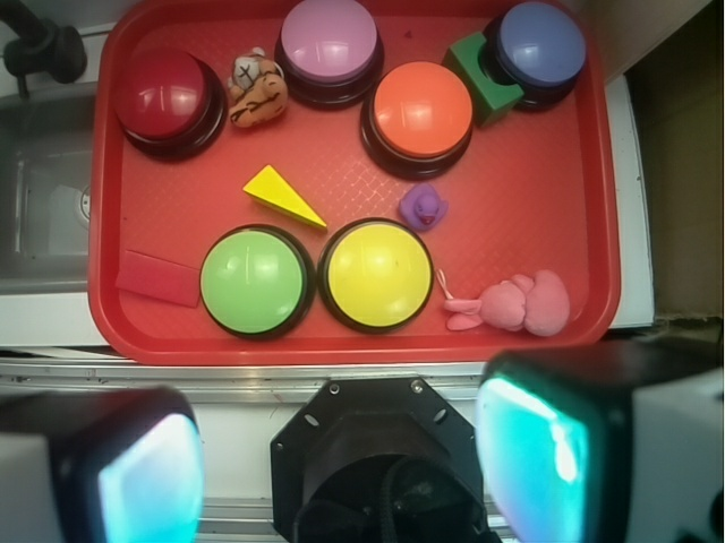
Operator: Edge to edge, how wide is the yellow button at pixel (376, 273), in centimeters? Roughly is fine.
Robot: 8 centimeters
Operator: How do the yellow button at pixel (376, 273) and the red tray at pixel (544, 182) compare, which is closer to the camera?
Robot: The yellow button
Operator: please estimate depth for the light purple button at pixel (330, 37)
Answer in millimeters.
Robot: 264 millimeters
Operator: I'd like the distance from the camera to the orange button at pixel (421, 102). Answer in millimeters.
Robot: 262 millimeters
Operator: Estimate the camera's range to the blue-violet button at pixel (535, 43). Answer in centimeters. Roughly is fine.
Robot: 26 centimeters
